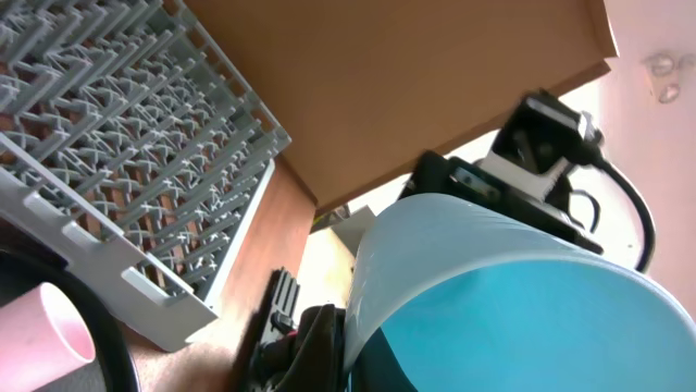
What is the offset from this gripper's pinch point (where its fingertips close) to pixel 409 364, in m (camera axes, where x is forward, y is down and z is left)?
(0.032, 0.027, -0.023)

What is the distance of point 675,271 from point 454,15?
118.87 inches

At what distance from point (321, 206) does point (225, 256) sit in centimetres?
48.8

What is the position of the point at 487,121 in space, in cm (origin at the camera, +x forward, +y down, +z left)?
(85.6, -18.4, -33.8)

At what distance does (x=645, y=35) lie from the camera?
2.208 metres

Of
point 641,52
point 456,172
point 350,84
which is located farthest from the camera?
point 641,52

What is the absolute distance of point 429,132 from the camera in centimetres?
88.0

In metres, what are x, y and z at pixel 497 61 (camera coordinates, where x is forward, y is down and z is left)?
(0.791, -0.305, -0.335)

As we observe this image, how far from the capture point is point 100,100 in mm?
513

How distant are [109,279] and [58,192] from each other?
10.2cm

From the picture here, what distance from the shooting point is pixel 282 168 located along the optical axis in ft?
3.036

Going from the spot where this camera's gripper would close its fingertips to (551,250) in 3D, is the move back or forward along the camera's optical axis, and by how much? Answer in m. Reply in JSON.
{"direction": "back", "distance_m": 0.023}

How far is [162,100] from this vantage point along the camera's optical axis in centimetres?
61.9

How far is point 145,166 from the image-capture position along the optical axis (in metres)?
0.518

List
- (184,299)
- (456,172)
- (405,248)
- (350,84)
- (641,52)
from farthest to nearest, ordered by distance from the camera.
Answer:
(641,52), (350,84), (184,299), (456,172), (405,248)

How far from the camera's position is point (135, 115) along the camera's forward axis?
0.548 metres

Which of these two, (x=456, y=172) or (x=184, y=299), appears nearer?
(x=456, y=172)

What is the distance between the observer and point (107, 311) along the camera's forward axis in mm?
379

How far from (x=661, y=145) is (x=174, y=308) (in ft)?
10.079

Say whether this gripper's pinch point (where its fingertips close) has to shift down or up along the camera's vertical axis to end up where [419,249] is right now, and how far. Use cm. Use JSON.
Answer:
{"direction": "up", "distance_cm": 2.0}

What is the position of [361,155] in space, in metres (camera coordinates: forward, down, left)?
(0.928, -0.109, -0.033)

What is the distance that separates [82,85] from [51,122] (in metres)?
0.084

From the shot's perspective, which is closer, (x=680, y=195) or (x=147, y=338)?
(x=147, y=338)

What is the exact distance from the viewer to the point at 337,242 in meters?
2.882

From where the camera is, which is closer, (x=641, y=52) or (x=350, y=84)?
(x=350, y=84)

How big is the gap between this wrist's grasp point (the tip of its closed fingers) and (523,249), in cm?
4.9

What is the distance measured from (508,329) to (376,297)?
0.072 metres
